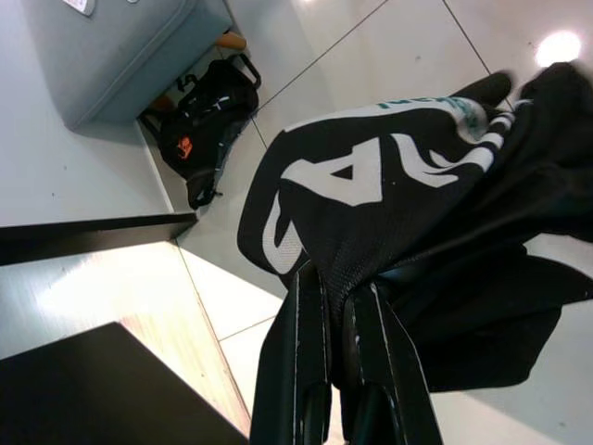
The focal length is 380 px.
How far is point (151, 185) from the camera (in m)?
1.09
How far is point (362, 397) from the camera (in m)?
0.07
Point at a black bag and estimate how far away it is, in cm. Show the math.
Location: (219, 96)
Endpoints: (163, 159), (258, 104)
Span in the image = sqrt((258 - 163)^2 + (159 - 104)^2) = 110 px
Physical span: about 32.2 cm
Distance = focal length * physical span / span in the image = 380 * 32.2 / 110 = 111.2 cm
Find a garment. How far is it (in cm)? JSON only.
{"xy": [422, 192], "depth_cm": 10.9}
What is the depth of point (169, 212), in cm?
111.1
